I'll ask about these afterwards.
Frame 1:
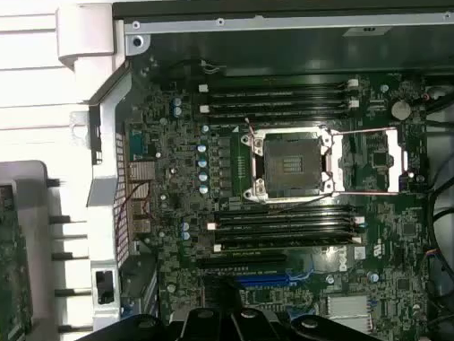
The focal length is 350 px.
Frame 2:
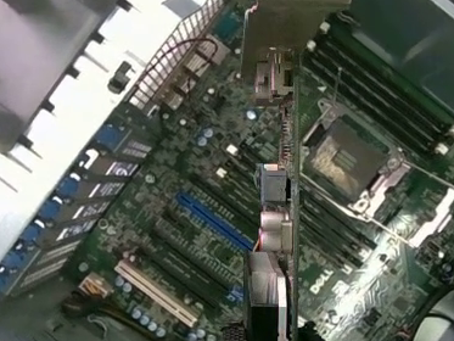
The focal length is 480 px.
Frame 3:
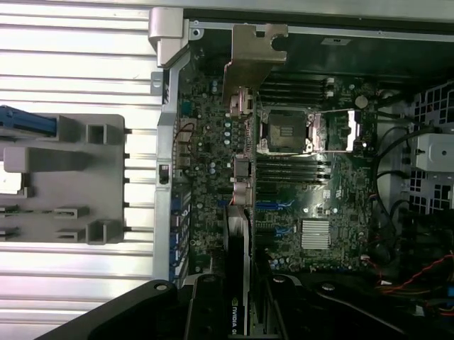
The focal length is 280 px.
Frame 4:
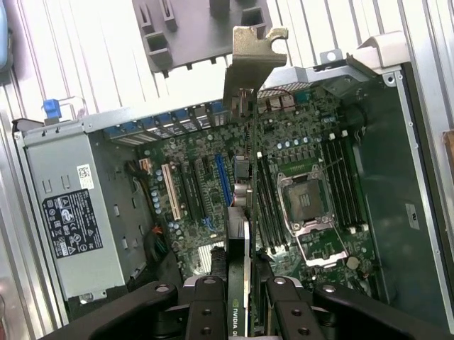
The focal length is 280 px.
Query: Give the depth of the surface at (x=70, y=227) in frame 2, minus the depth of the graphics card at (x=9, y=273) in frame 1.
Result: 2.5 in
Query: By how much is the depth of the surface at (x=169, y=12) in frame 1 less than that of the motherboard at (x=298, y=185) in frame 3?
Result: 9.1 in
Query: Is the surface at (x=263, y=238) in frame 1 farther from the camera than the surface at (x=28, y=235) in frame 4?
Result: No
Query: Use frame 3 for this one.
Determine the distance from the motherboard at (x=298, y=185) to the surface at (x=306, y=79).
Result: 6.4 in
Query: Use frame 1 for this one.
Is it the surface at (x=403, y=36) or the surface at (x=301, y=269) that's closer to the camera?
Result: The surface at (x=403, y=36)
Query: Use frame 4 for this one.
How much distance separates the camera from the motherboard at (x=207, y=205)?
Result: 17.1 in
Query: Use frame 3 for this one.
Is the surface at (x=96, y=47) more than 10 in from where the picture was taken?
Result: Yes
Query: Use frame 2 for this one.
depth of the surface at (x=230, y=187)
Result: 17.0 in
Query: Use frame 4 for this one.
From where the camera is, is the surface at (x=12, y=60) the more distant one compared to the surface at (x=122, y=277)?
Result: Yes
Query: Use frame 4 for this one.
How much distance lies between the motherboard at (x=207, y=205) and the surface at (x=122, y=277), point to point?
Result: 6.8 in
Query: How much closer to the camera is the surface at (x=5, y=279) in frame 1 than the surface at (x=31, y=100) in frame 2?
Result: 6.5 in
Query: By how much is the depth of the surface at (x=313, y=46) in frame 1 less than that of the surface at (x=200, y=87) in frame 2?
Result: 6.8 in
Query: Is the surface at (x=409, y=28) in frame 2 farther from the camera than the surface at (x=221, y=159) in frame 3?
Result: No
